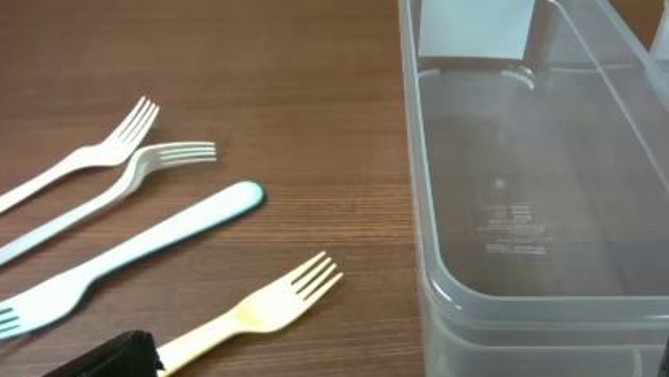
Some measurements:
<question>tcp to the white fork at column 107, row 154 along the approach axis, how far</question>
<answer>Estimated 237 mm.</answer>
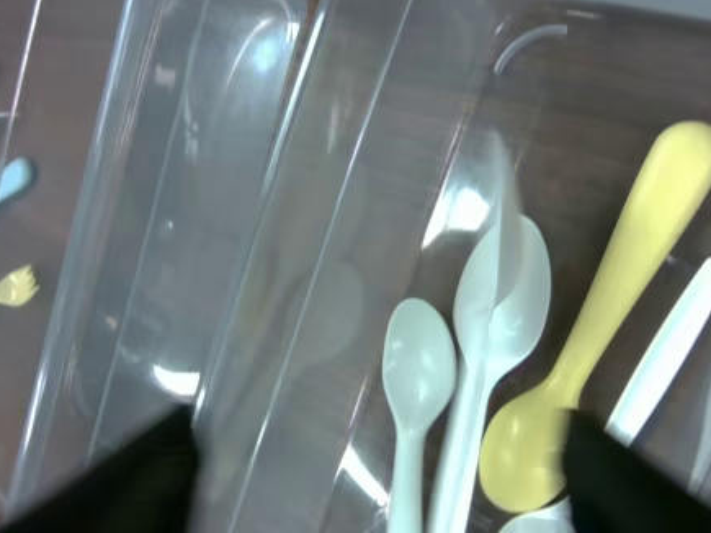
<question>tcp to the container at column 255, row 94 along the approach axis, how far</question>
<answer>Estimated 217 mm.</answer>
